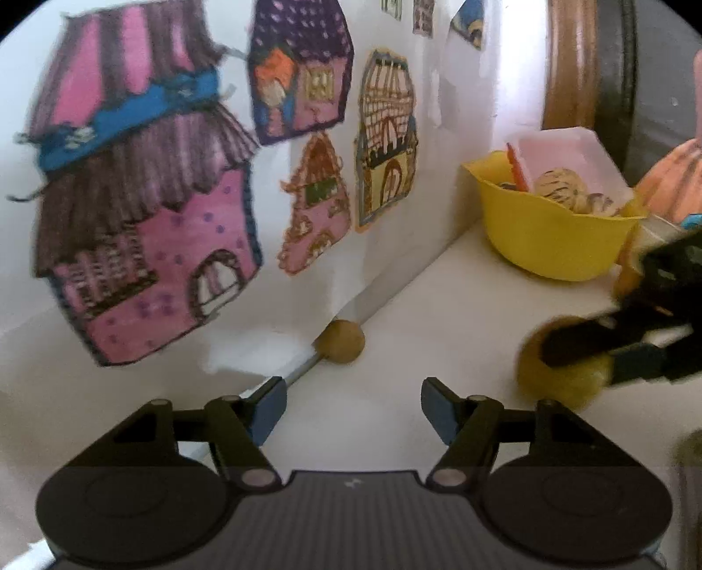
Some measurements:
The surface at 113,441 vs the surface at 223,533, which is nearer the lens?
Answer:
The surface at 223,533
Compare the depth of the surface at 498,346 and the surface at 589,312; which is closer to the camera?
Answer:
The surface at 498,346
distance camera the surface at 231,314
I need it in inches.
Answer:
~4.7 inches
Camera-to-surface at 224,65 range? I need it in inches.
Answer:
~2.9 inches
